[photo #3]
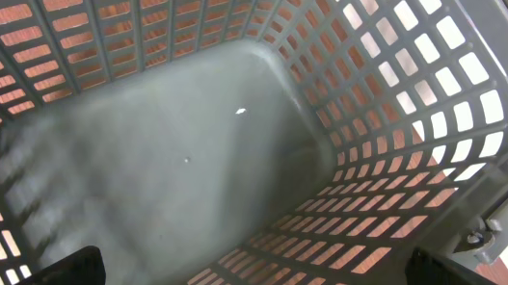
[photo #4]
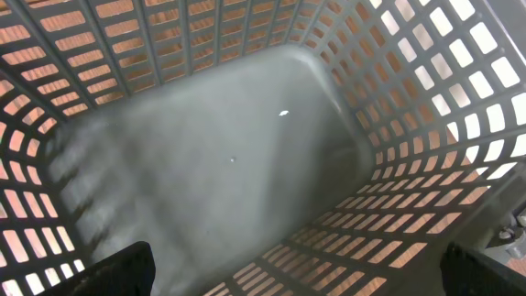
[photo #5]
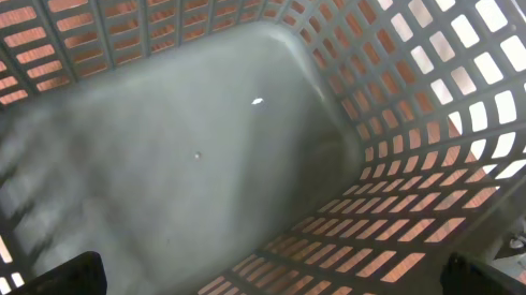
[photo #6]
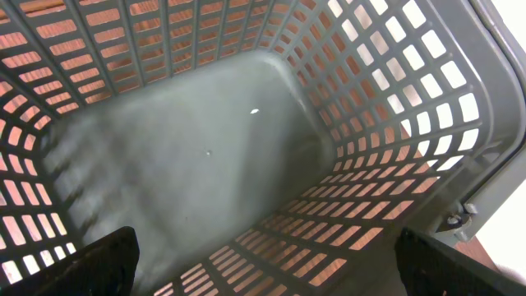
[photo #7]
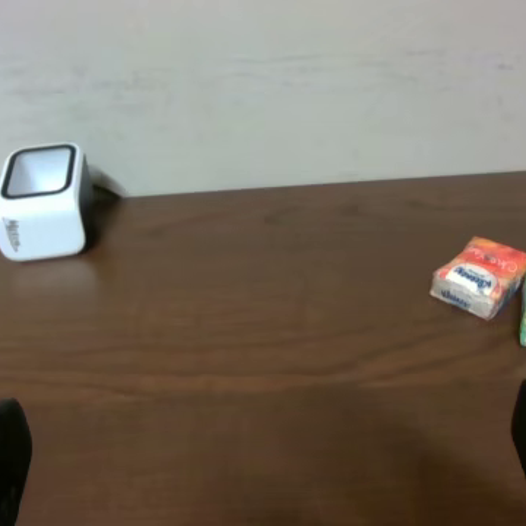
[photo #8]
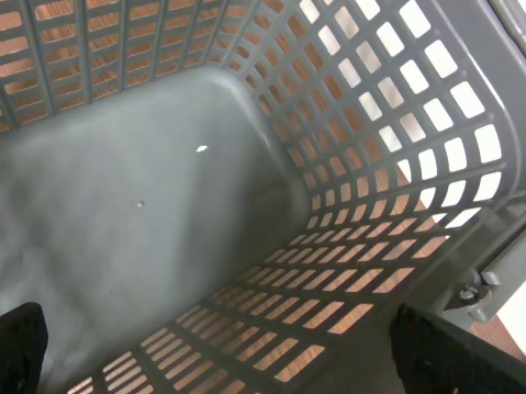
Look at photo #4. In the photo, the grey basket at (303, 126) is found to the right of the gripper.
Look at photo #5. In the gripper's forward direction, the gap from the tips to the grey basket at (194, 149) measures 248 millimetres.
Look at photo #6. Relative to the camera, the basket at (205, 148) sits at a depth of 354 millimetres.
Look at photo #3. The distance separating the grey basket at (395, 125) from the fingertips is 279 millimetres.
